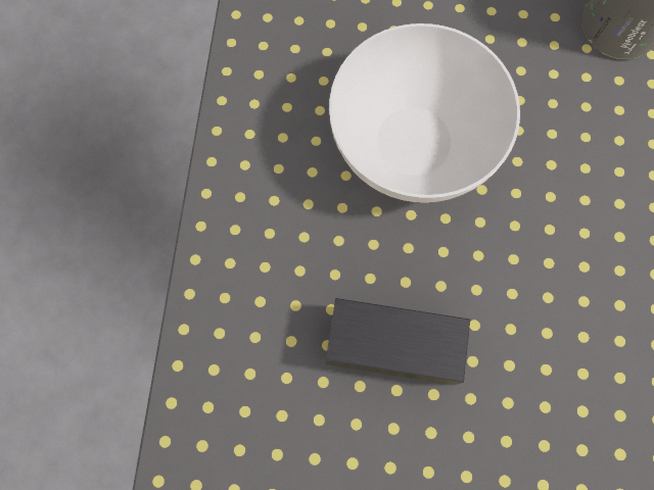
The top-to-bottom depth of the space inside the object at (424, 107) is 0.058 metres.
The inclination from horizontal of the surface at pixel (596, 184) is 0°.
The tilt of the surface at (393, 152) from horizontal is 0°.
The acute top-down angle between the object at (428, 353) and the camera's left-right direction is 9°.
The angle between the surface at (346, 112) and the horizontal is 56°.
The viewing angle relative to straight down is 15°.
